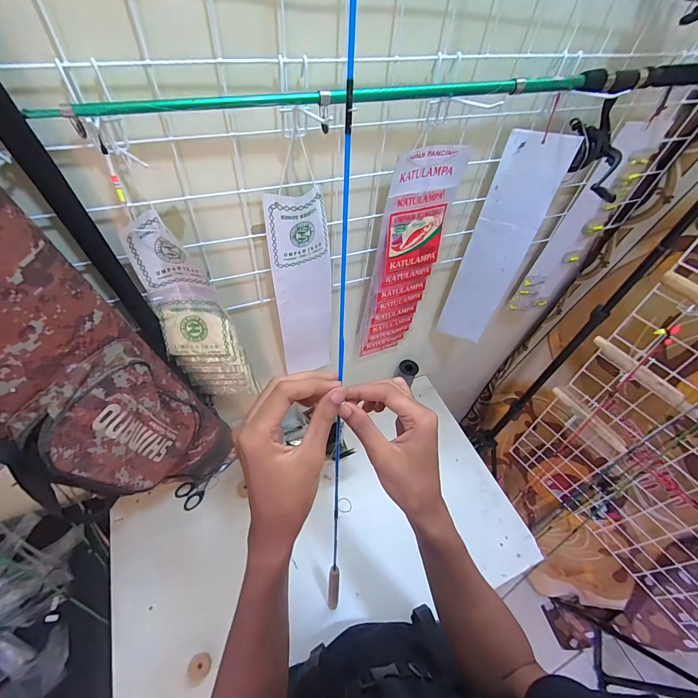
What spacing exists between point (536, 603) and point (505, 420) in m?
0.71

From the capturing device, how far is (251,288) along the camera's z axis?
516 mm

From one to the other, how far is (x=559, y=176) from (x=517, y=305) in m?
0.37

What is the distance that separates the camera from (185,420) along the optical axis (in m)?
0.52

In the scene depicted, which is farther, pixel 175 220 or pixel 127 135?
pixel 175 220

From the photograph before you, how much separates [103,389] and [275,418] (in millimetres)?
248

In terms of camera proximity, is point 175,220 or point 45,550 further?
point 45,550

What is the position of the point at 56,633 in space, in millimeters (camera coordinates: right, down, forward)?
(-492, 479, 578)

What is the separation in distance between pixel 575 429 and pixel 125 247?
3.369 ft

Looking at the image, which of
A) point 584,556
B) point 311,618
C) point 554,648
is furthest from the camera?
point 554,648

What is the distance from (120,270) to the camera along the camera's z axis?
1.317 feet

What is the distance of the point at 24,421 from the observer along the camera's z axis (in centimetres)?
34.9

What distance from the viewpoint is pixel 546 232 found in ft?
2.29

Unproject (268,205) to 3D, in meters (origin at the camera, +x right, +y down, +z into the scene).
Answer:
(-0.097, -0.174, 0.416)

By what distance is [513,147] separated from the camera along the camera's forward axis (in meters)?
0.49

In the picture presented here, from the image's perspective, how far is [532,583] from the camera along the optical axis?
123.8 cm

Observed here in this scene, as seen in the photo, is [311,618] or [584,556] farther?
[584,556]

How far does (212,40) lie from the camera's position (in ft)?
1.00

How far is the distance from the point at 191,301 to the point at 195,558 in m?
0.55

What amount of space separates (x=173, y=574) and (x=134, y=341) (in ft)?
1.72

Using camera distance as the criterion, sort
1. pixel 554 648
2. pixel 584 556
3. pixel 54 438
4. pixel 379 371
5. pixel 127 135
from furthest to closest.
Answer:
1. pixel 554 648
2. pixel 584 556
3. pixel 379 371
4. pixel 54 438
5. pixel 127 135

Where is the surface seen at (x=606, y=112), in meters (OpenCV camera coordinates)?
(0.358, -0.330, 0.478)

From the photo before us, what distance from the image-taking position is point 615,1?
413 millimetres
